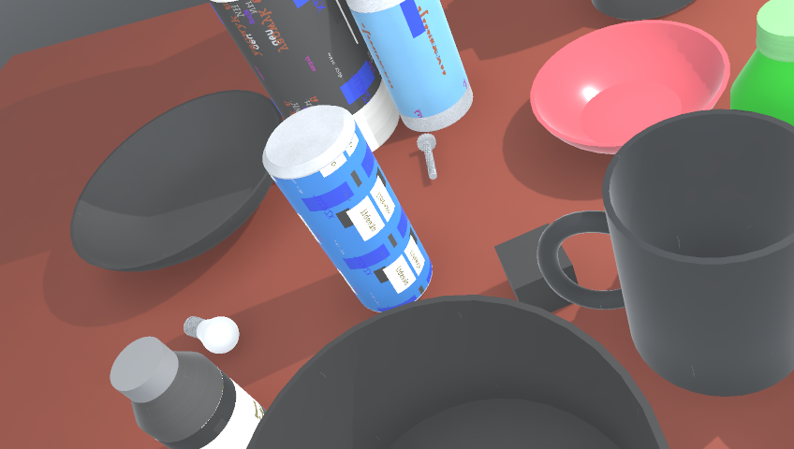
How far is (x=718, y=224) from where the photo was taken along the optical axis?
342mm

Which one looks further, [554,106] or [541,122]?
[554,106]

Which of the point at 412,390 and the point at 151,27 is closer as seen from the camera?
the point at 412,390

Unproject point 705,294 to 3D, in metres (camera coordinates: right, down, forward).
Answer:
(0.120, 0.027, 0.259)

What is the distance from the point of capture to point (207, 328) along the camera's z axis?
43.7 centimetres

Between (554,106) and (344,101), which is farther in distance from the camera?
(344,101)

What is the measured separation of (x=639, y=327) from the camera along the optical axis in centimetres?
31.9

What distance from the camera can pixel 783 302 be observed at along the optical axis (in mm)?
264

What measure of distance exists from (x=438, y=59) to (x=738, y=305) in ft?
0.939

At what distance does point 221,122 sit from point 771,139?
453 mm

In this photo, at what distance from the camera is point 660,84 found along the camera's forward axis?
46.0cm

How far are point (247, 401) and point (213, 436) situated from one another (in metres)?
0.031

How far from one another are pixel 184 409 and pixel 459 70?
0.310m

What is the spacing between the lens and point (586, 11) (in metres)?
0.550

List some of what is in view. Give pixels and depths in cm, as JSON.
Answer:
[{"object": "bowl", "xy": [627, 81], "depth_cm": 47.3}]

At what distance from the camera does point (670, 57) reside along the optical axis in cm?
45.6

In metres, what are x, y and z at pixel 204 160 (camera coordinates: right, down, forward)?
(-0.174, -0.058, 0.602)

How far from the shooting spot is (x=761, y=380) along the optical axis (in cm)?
30.6
